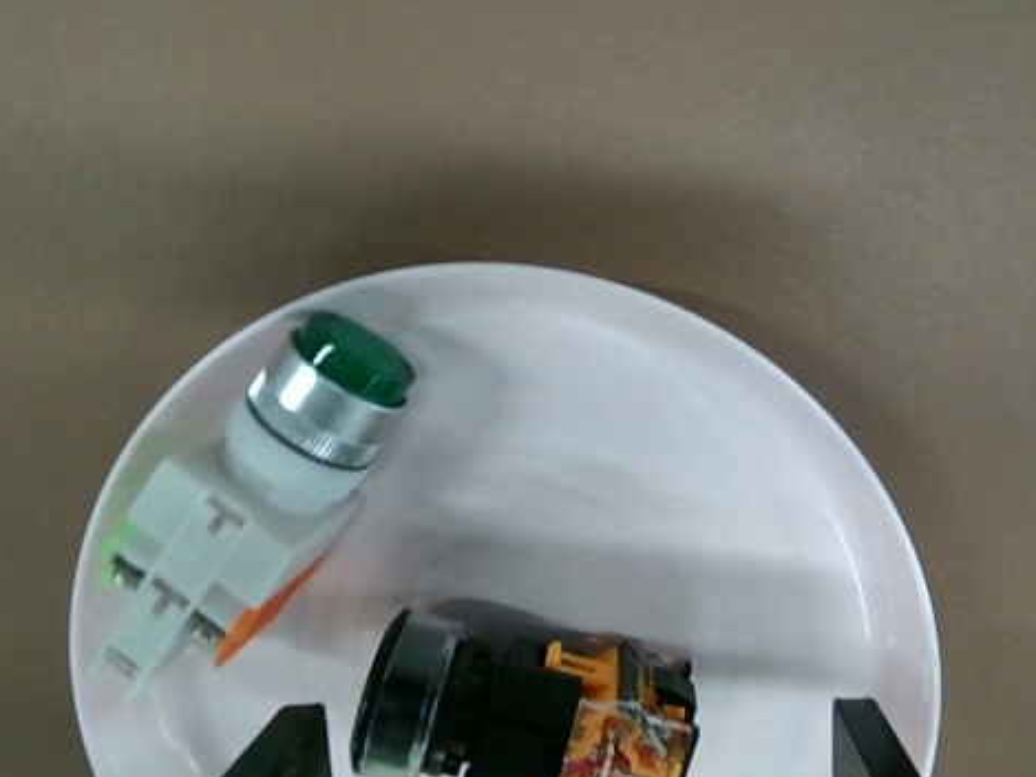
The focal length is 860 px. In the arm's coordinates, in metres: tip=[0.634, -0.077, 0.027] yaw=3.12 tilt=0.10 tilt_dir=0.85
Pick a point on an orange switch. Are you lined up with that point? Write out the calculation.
Orange switch: pixel (520, 738)
Where the gripper would land: (586, 685)
Gap right in the image ~ -0.012 m
Gap up in the image ~ -0.007 m
Image right, in the arm's axes = (cos(yaw), sin(yaw)) = (cos(3.12), sin(3.12)) = (-1.000, 0.022)
Image up, in the arm's axes = (-sin(yaw), cos(yaw)) = (-0.022, -1.000)
Move = gap right * image right + gap up * image up = -0.012 * (-1.000, 0.022) + (-0.007) * (-0.022, -1.000) = (0.012, 0.007) m
Target = tip + move = (0.634, -0.077) + (0.012, 0.007) = (0.646, -0.070) m
Length of the move = sqrt(0.012**2 + 0.007**2) = 0.014 m
Lined up (within 0.02 m)? 0.014 < 0.02, so yes
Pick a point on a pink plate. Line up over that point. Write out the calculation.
Pink plate: pixel (811, 513)
Where the gripper would land: (586, 685)
Gap right in the image ~ 0.047 m
Gap up in the image ~ 0.032 m
Image right, in the arm's axes = (cos(yaw), sin(yaw)) = (cos(3.12), sin(3.12)) = (-1.000, 0.022)
Image up, in the arm's axes = (-sin(yaw), cos(yaw)) = (-0.022, -1.000)
Move = gap right * image right + gap up * image up = 0.047 * (-1.000, 0.022) + 0.032 * (-0.022, -1.000) = (-0.048, -0.031) m
Target = tip + move = (0.634, -0.077) + (-0.048, -0.031) = (0.586, -0.108) m
Length of the move = sqrt((-0.048)**2 + (-0.031)**2) = 0.057 m
Lined up already (within 0.02 m)? 0.057 >= 0.02, so no
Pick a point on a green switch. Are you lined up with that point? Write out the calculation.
Green switch: pixel (257, 513)
Where the gripper would land: (586, 685)
Gap right in the image ~ -0.058 m
Gap up in the image ~ 0.041 m
Image right, in the arm's axes = (cos(yaw), sin(yaw)) = (cos(3.12), sin(3.12)) = (-1.000, 0.022)
Image up, in the arm's axes = (-sin(yaw), cos(yaw)) = (-0.022, -1.000)
Move = gap right * image right + gap up * image up = -0.058 * (-1.000, 0.022) + 0.041 * (-0.022, -1.000) = (0.057, -0.042) m
Target = tip + move = (0.634, -0.077) + (0.057, -0.042) = (0.691, -0.119) m
Length of the move = sqrt(0.057**2 + (-0.042)**2) = 0.071 m
Lined up (within 0.02 m)? 0.071 >= 0.02, so no
